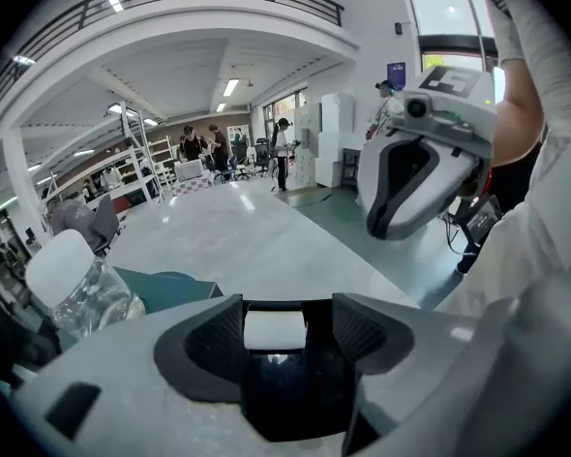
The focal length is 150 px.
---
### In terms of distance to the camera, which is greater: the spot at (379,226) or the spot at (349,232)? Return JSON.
{"value": "spot at (349,232)"}

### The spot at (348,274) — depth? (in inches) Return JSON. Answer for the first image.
{"value_in": 10.6}

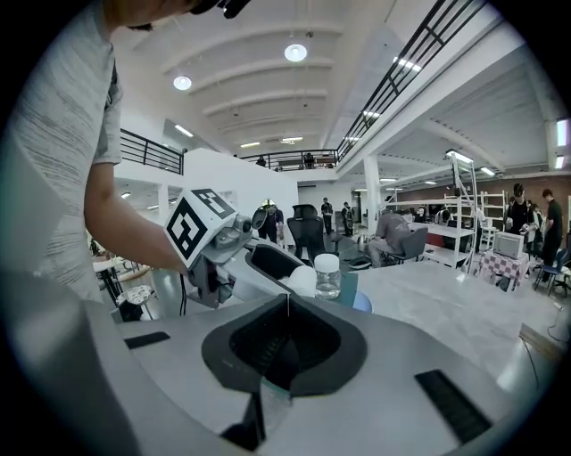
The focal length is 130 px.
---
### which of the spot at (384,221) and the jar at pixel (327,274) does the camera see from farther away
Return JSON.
{"value": "spot at (384,221)"}

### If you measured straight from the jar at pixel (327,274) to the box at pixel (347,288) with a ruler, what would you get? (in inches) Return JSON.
{"value_in": 4.2}

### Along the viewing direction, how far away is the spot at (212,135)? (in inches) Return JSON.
{"value_in": 212.4}

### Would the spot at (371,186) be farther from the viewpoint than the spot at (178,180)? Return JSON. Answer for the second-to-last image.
{"value": false}

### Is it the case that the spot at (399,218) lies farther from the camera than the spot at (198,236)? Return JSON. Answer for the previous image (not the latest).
{"value": false}

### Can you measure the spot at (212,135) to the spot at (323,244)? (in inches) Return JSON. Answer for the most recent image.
{"value_in": 291.5}

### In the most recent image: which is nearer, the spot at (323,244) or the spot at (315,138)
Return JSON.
{"value": "spot at (323,244)"}

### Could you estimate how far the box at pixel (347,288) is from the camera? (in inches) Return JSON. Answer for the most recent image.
{"value_in": 14.3}

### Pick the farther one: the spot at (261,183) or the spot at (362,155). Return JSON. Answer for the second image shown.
{"value": "spot at (261,183)"}

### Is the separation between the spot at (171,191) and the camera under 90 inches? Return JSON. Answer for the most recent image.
{"value": false}

